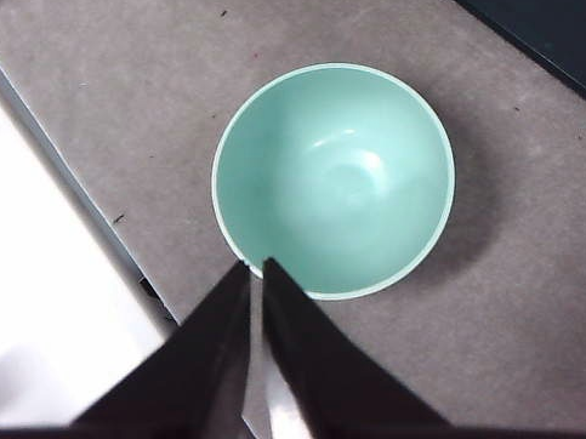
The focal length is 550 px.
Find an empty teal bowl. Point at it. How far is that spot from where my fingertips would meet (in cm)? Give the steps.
Where the fingertips would meet: at (257, 277), depth ≈ 12.3 cm
Empty teal bowl: at (333, 177), depth ≈ 32.5 cm
Forward = object depth − fingertip depth = 32.5 − 12.3 = 20.2 cm
Right of the fingertips ≈ 4.6 cm
Down from the fingertips ≈ -1.1 cm
Total distance = √(forward² + right² + down²) = √(20.2² + 4.6² + (-1.1)²) = 20.7 cm
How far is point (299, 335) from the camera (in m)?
0.087
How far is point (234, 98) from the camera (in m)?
0.361
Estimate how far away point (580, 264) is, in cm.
27.5
